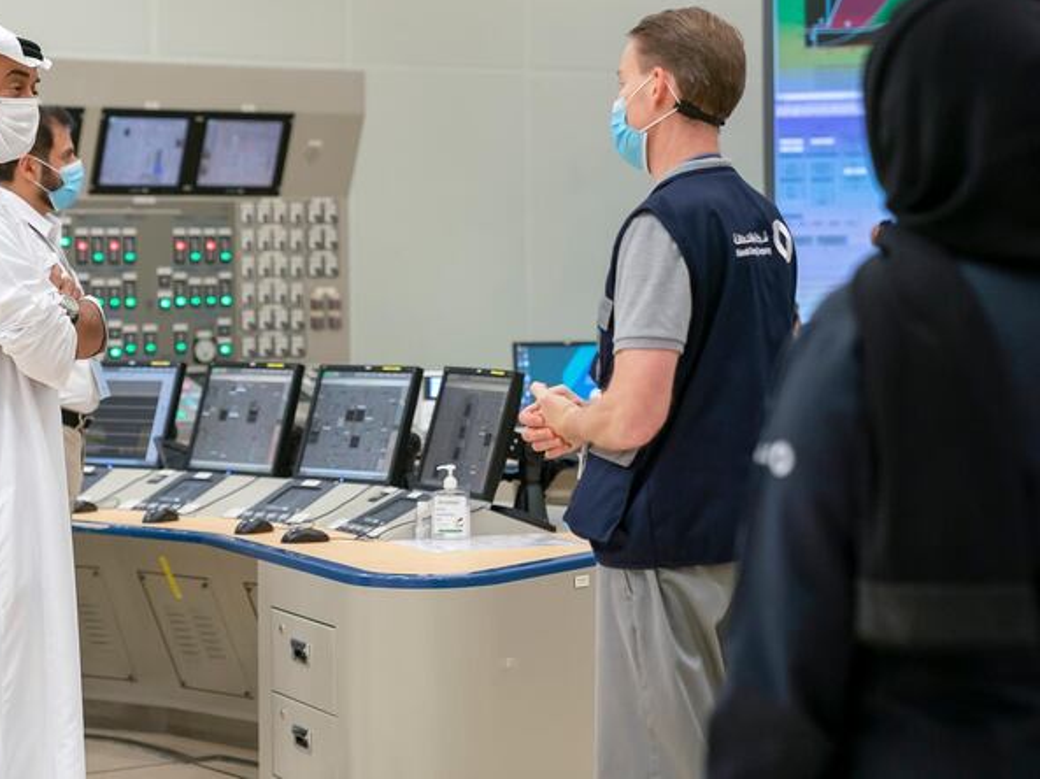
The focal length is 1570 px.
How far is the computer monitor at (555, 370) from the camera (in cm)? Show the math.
Endpoints: (513, 368), (595, 368)
Real size ≈ 33.2 cm
Apparent size = 595 − 513 = 82 px
Depth = focal length × real size / apparent size = 1570 × 33.2 / 82 = 635.7 cm
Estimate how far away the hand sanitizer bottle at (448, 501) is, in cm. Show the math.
Endpoints: (450, 464), (450, 539)
Real size ≈ 18.5 cm
Apparent size = 539 − 464 = 75 px
Depth = focal length × real size / apparent size = 1570 × 18.5 / 75 = 387.3 cm
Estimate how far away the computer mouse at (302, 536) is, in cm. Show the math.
Endpoints: (281, 536), (329, 536)
Real size ≈ 12.0 cm
Apparent size = 329 − 281 = 48 px
Depth = focal length × real size / apparent size = 1570 × 12.0 / 48 = 392.5 cm
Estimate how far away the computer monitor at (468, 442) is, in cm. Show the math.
Endpoints: (507, 370), (473, 499)
Real size ≈ 34.7 cm
Apparent size = √((507 − 473)² + (499 − 370)²) = 133 px
Depth = focal length × real size / apparent size = 1570 × 34.7 / 133 = 409.6 cm
